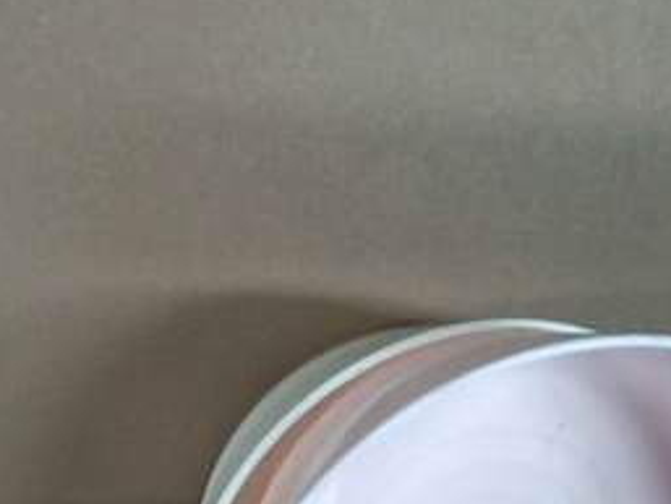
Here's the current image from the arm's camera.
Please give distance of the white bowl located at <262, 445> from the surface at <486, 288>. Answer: The distance is about 6.4 centimetres.
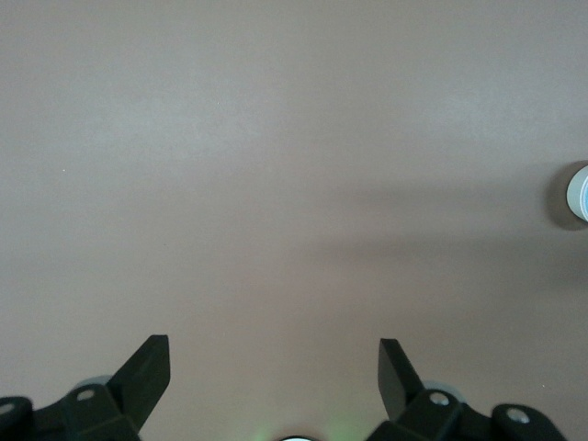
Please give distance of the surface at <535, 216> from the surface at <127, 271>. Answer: The distance is about 71.7 centimetres.
